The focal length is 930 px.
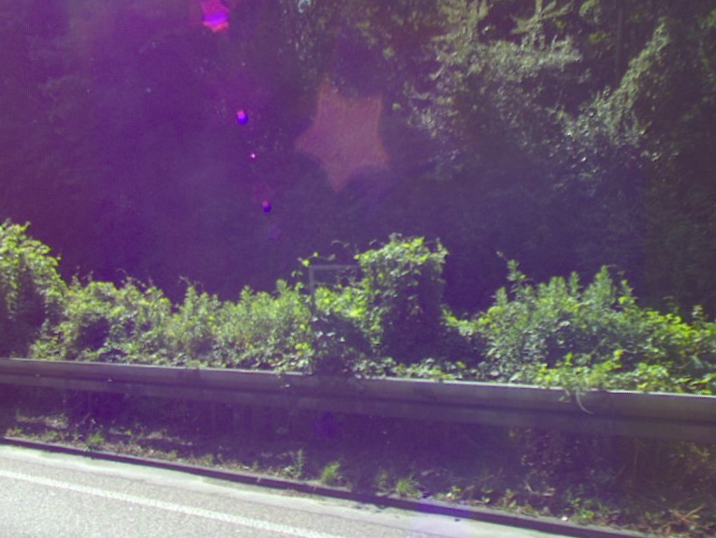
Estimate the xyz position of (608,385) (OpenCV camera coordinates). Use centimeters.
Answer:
(169, 77, 648)

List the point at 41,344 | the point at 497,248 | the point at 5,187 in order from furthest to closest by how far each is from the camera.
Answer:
the point at 5,187 > the point at 497,248 > the point at 41,344

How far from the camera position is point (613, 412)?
6.42 metres

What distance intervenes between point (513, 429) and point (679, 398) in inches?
59.2

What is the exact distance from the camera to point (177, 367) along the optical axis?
914 cm

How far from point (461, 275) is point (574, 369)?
18396 mm

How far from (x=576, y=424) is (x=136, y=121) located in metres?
32.0

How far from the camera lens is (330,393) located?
7854mm

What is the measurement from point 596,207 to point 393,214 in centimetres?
641

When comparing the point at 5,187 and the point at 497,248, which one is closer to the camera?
the point at 497,248

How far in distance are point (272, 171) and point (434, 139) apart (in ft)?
22.1

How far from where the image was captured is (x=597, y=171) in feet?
81.4

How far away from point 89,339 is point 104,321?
0.28m

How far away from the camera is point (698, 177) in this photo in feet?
75.7

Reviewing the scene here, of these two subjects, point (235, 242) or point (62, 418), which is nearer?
point (62, 418)

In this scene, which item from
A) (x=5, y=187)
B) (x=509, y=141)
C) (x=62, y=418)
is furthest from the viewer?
(x=5, y=187)

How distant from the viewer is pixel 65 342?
1077 centimetres

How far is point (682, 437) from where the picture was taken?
6.23 m

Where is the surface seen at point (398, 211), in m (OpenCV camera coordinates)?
(1.17, -1.67, 28.25)

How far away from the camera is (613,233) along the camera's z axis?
930 inches

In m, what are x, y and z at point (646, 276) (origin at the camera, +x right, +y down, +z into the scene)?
(7.07, 0.18, 23.69)

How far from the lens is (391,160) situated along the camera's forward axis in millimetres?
30103

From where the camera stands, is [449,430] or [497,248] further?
[497,248]
